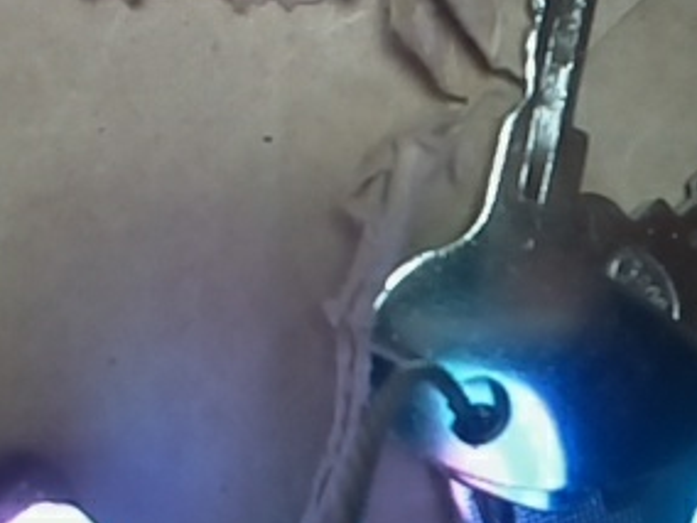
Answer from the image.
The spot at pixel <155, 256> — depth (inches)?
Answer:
Around 2.7 inches.
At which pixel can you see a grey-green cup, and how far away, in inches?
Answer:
Not visible.
